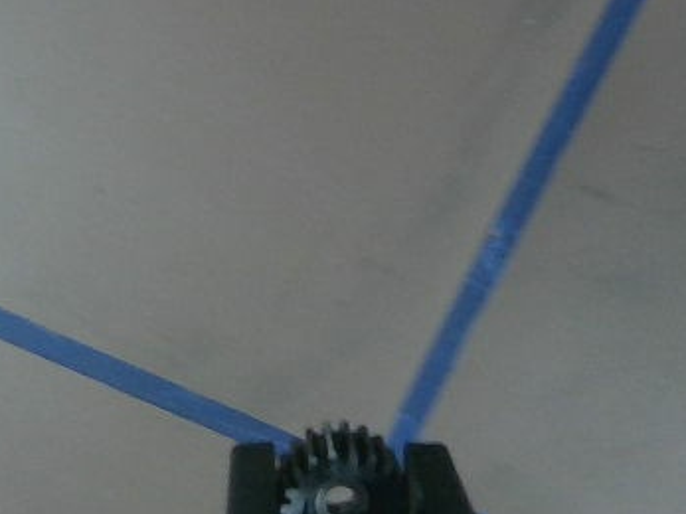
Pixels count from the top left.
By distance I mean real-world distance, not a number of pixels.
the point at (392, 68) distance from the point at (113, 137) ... 9 cm
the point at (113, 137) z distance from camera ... 27 cm
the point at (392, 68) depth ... 28 cm
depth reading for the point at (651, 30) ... 28 cm
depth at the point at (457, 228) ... 29 cm
